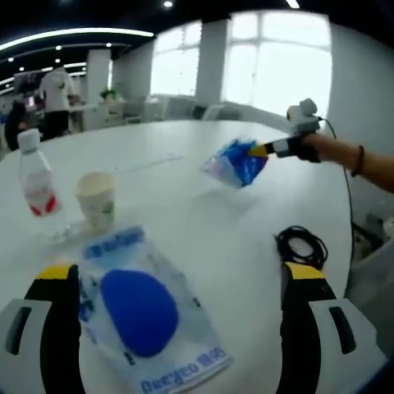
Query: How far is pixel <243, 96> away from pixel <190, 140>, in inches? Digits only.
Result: 85.1
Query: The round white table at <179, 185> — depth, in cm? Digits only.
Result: 40.7
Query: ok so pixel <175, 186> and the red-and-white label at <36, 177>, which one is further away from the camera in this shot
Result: pixel <175, 186>
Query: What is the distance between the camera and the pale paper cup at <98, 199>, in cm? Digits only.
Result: 21.2
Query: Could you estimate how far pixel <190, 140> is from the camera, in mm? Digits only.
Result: 739
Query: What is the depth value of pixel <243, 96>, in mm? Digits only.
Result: 2298
